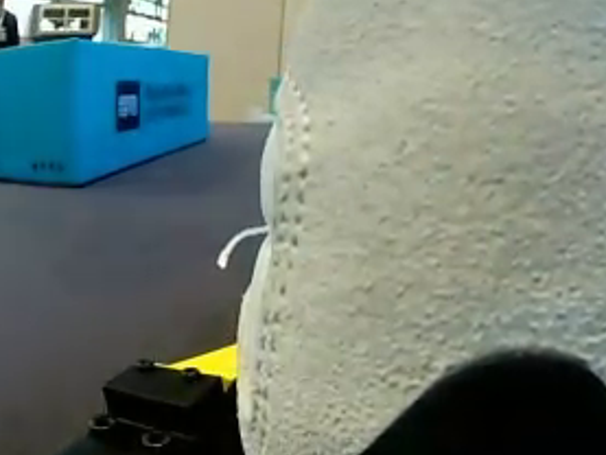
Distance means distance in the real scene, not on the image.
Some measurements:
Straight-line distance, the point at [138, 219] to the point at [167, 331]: 0.169m.
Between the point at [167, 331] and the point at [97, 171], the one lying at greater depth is the point at [97, 171].
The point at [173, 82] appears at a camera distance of 0.615m.
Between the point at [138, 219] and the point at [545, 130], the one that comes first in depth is the point at [545, 130].
